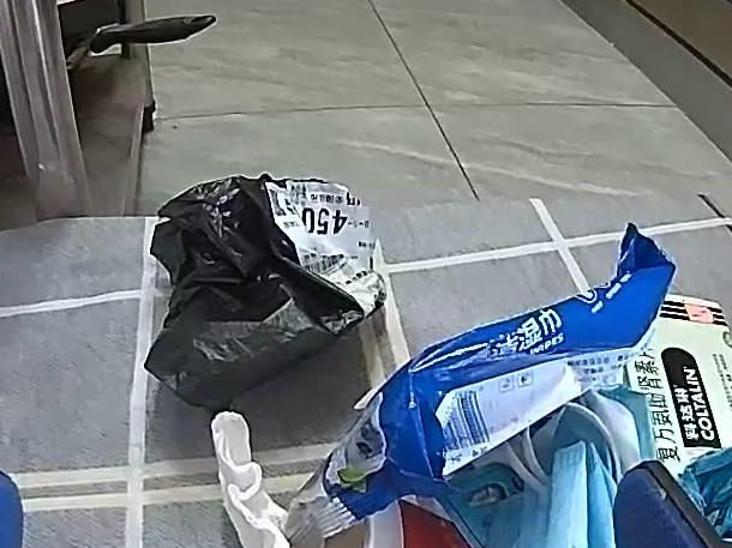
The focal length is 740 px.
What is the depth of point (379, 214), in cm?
45.9
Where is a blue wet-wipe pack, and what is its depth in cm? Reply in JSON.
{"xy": [411, 433], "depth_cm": 19.7}
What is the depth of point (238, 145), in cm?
98.7
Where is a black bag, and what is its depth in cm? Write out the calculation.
Pixel: (251, 314)
Edge pixels: (145, 361), (291, 238)
Size in the image = sqrt((291 - 145)^2 + (361 - 238)^2) = 191 px
Real size: about 8.8 cm
Distance from the camera = focal length * real size / size in the image = 740 * 8.8 / 191 = 34.1 cm
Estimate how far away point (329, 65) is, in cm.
119.1
